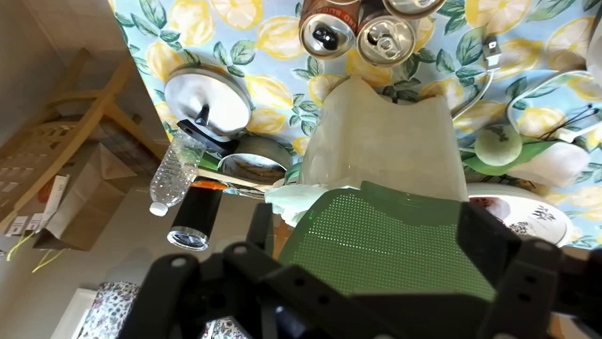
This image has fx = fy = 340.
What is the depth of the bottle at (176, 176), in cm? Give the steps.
Actual size ≈ 6.5 cm
Edges: (158, 167), (190, 183)
Size in the image = √((190 - 158)² + (183 - 167)²) = 36 px
Depth = focal length · actual size / size in the image = 340 · 6.5 / 36 = 61.4 cm
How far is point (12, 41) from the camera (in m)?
1.50
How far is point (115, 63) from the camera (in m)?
1.70
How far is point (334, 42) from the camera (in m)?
0.34
